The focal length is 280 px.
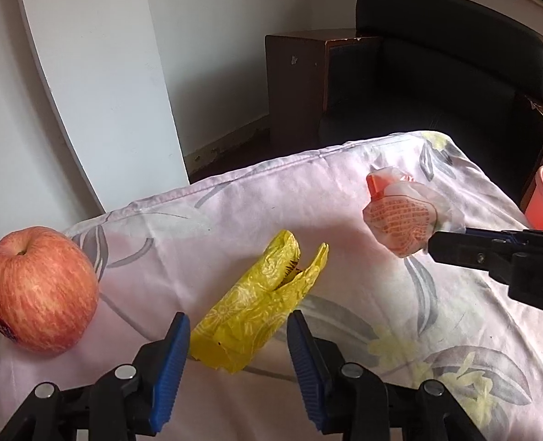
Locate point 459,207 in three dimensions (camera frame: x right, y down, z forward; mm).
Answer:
(182, -17, 230)

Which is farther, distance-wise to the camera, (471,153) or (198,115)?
(198,115)

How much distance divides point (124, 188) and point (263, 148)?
0.705 meters

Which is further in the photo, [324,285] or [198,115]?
[198,115]

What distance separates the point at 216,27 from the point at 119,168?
0.676 meters

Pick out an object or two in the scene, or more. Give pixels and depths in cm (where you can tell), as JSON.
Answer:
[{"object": "scuffed dark wooden cabinet", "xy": [295, 79], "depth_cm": 68.1}, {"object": "apple", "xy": [38, 290], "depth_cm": 10.8}, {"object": "pink floral bedsheet", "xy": [242, 211], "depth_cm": 22.1}, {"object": "black padded armchair", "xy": [447, 29]}]

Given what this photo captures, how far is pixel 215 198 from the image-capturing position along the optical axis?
8.83 inches

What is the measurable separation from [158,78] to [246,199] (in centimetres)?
55.6

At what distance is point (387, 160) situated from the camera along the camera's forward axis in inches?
10.49

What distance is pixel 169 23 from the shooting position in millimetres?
730

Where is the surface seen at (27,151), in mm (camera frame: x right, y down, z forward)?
(-579, -190, 481)

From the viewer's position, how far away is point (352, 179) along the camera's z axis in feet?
0.819

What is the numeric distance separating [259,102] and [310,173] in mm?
1139

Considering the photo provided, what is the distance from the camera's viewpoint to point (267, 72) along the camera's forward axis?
0.713 meters

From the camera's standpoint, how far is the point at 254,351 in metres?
0.119

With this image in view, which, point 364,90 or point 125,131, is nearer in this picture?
point 125,131

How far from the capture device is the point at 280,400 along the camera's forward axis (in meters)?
0.126

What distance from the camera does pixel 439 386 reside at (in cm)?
6.3
